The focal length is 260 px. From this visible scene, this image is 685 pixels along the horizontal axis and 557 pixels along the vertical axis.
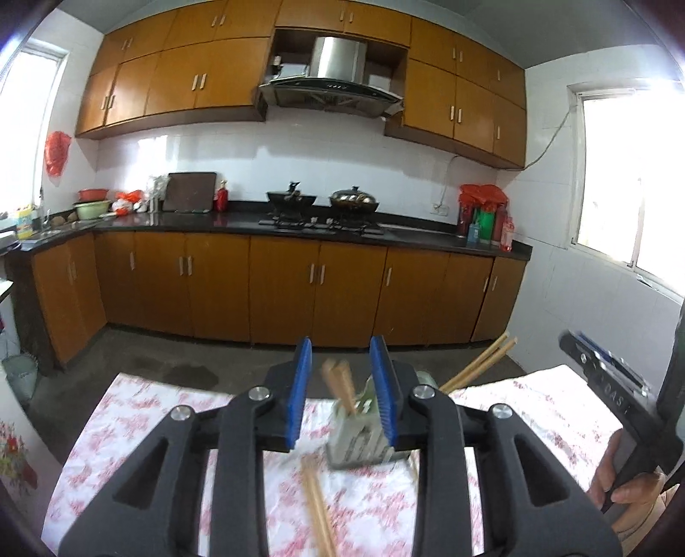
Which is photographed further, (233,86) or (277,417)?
(233,86)

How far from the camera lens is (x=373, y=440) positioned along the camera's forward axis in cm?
28.9

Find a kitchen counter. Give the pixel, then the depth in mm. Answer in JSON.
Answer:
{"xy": [285, 232], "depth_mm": 1332}

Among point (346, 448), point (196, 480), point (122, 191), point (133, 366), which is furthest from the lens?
point (122, 191)

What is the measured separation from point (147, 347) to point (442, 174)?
98.24 inches

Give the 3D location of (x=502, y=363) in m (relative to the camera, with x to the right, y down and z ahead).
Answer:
(1.224, 0.631, 1.652)

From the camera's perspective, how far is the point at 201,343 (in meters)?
1.490

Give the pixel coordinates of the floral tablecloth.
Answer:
(141, 433)

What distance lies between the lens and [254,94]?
1.216 m

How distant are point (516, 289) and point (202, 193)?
7.994ft

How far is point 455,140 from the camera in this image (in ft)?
4.856

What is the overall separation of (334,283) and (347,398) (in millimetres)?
1251

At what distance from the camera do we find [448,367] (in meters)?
1.569

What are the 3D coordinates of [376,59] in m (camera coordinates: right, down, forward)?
(0.264, -1.648, 1.449)

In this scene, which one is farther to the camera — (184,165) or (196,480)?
(184,165)

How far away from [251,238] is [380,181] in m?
1.069

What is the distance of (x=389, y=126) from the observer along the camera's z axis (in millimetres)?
1636

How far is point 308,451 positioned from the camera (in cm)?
33.5

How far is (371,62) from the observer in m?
1.507

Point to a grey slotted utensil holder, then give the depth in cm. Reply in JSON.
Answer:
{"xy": [362, 441], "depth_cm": 28.5}
